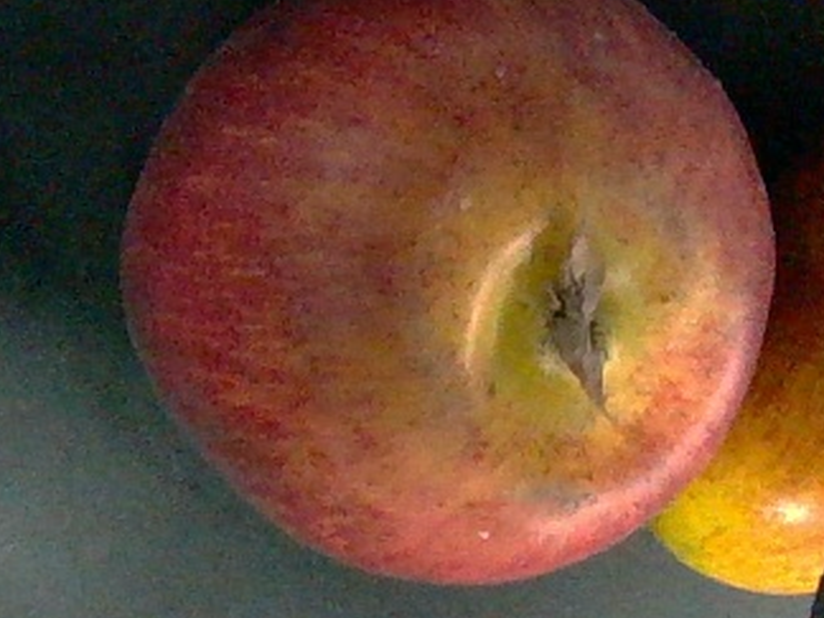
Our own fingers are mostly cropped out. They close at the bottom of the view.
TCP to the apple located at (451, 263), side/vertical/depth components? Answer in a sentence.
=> Head 6 millimetres right, 30 millimetres up and 13 millimetres forward.
